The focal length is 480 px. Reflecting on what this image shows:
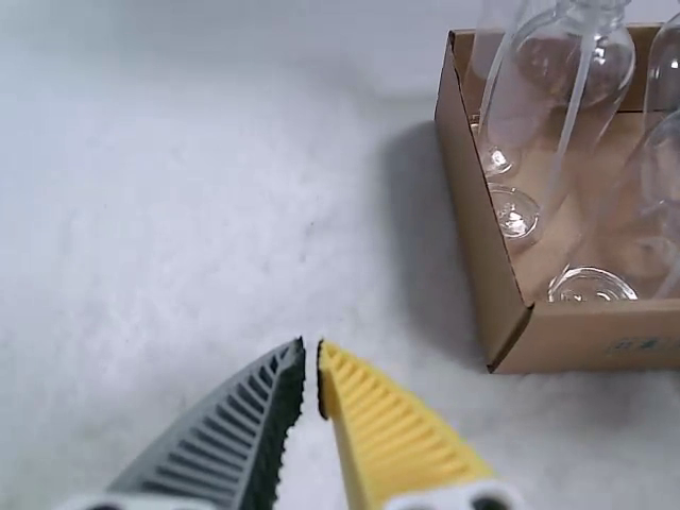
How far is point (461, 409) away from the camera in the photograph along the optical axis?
0.813 ft
